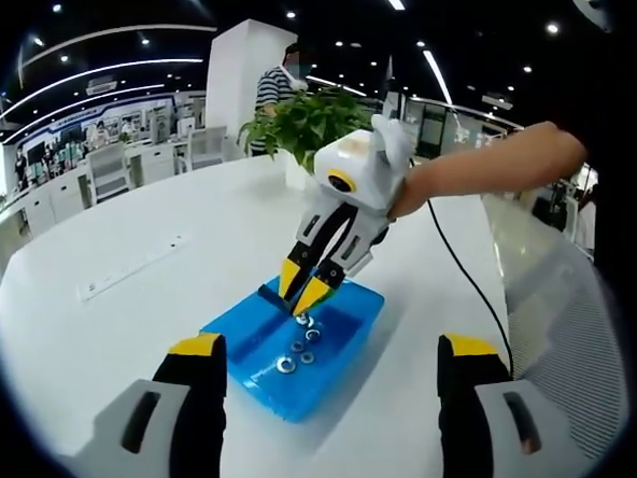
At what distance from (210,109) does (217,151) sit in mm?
1207

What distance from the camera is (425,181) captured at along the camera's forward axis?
8.89 inches

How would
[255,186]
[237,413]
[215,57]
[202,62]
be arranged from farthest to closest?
[202,62] > [215,57] > [255,186] > [237,413]

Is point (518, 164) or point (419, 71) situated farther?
point (419, 71)

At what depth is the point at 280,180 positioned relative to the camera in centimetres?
80.2

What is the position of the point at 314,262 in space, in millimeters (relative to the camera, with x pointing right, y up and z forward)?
(-4, -24, 239)

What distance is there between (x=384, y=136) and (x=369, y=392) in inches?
9.55

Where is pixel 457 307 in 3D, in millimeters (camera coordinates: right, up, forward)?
(216, -108, 295)

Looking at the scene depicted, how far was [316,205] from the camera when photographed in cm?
24.2

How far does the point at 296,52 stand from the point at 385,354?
1855mm

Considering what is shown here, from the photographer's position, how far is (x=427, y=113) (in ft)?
15.749

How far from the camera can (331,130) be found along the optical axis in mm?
571

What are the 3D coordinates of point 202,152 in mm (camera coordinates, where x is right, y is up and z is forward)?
(-1360, 998, 2271)

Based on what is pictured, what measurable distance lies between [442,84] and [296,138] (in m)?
5.507

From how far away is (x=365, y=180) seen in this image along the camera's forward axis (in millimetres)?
169

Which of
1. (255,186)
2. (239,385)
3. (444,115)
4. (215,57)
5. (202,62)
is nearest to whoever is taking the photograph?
(239,385)

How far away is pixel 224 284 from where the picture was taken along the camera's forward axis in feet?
1.046

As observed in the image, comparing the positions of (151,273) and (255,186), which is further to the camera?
(255,186)

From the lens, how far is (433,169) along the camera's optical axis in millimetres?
225

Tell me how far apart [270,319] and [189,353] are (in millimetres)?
191

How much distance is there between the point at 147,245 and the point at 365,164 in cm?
45.6

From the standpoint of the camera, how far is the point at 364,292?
25.2 centimetres

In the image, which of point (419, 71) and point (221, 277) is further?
point (419, 71)
